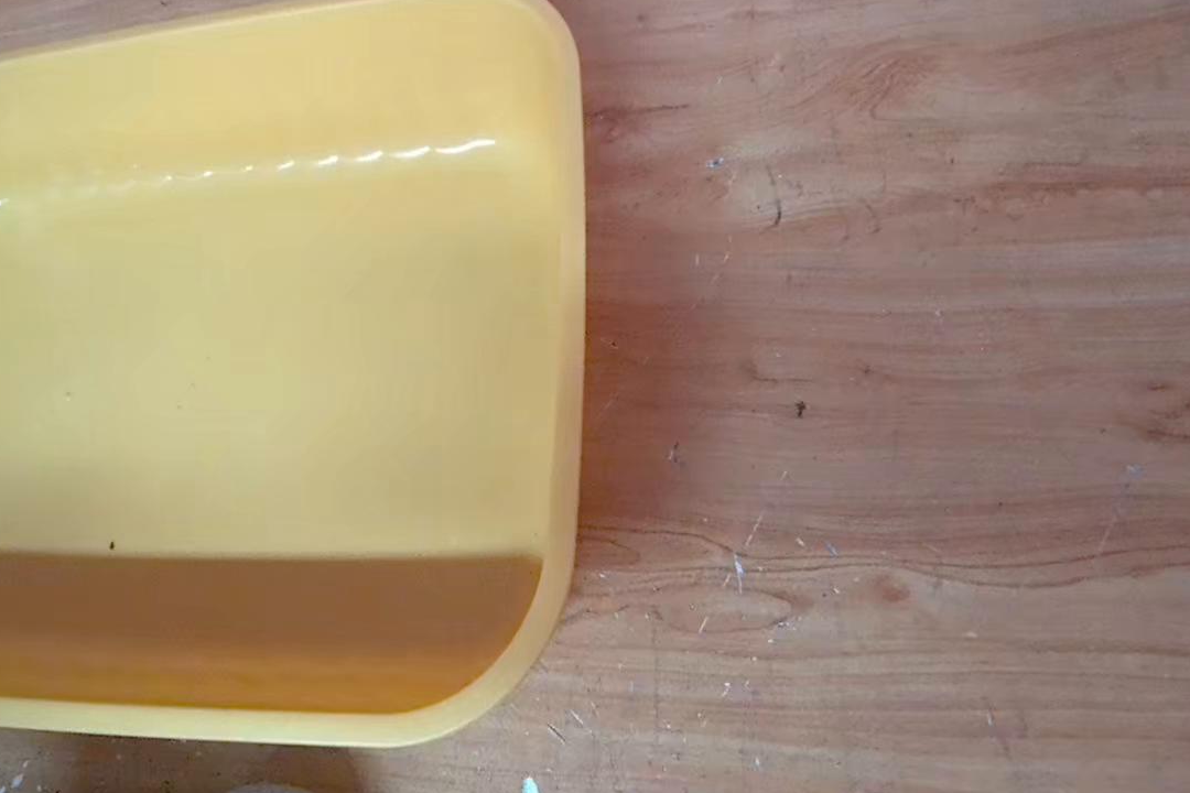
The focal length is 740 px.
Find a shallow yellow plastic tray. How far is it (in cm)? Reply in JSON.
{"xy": [127, 452], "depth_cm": 32.9}
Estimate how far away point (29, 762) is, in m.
0.296
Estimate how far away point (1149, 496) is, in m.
0.232
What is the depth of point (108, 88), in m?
0.328
